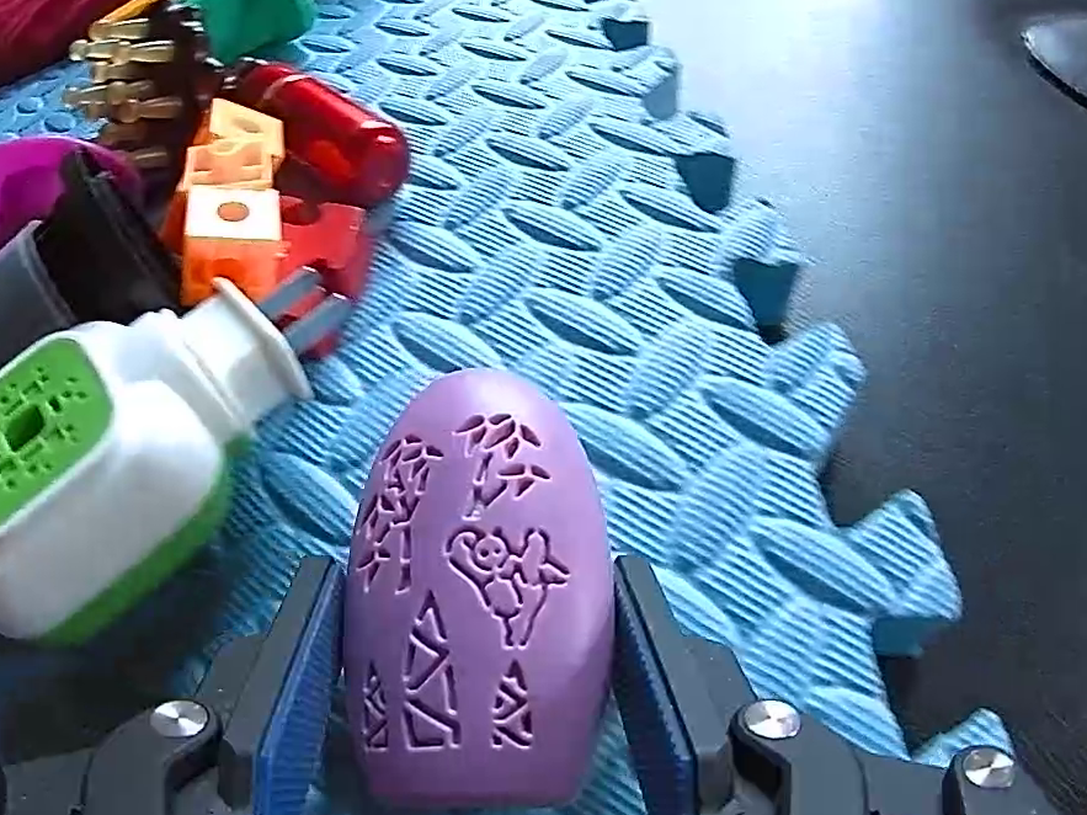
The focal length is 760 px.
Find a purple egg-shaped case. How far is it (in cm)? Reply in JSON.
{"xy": [478, 589], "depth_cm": 10.1}
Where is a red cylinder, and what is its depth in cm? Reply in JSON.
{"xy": [355, 149], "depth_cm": 19.1}
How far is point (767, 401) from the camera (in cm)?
14.8
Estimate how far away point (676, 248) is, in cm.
18.1
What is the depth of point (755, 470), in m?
0.140
